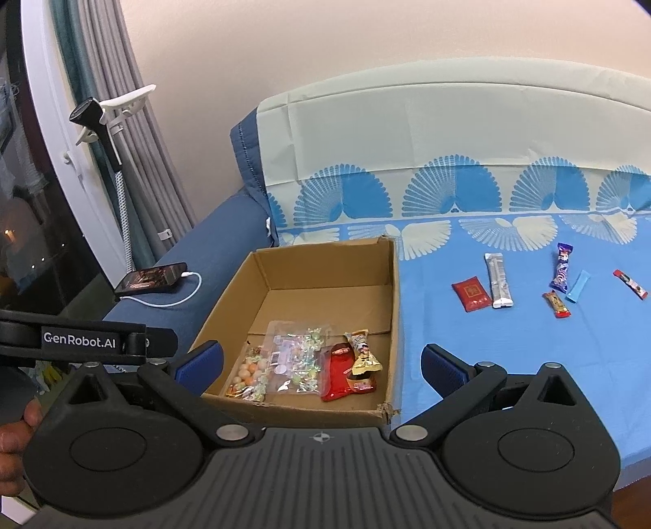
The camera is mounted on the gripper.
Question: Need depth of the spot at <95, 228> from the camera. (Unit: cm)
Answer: The camera is 96.4 cm from the spot at <95, 228>.

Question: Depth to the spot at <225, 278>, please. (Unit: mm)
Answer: Approximately 607 mm.

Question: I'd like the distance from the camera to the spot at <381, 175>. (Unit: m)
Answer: 0.744 m or so.

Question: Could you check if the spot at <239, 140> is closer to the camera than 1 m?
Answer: Yes

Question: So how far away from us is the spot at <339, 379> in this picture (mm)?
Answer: 409 mm, roughly.

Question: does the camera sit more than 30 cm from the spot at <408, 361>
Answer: Yes

